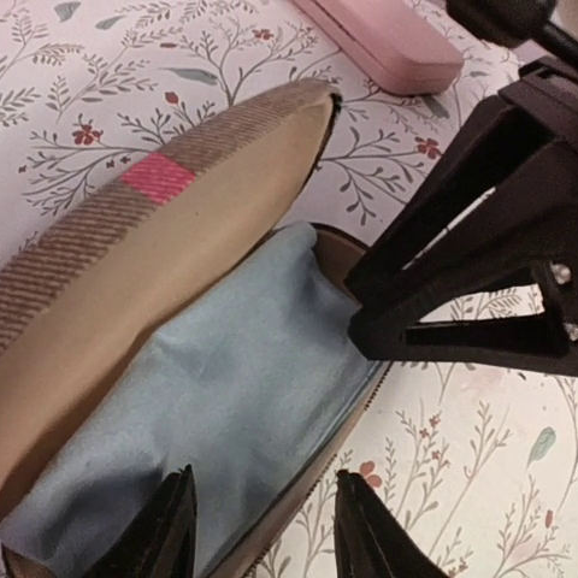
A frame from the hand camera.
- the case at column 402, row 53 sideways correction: 8 centimetres right
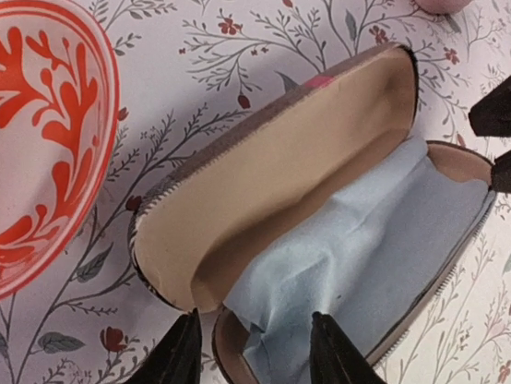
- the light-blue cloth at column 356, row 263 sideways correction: 4 centimetres right
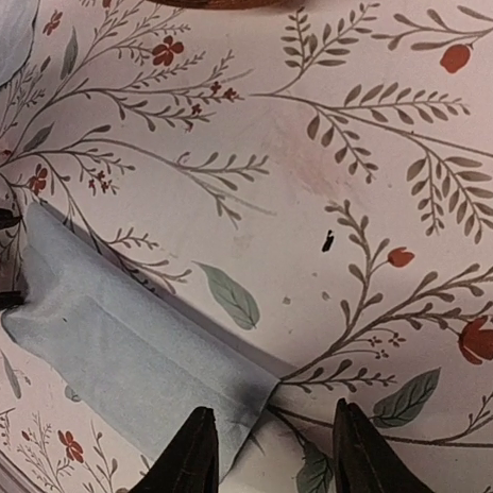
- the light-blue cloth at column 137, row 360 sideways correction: 5 centimetres left
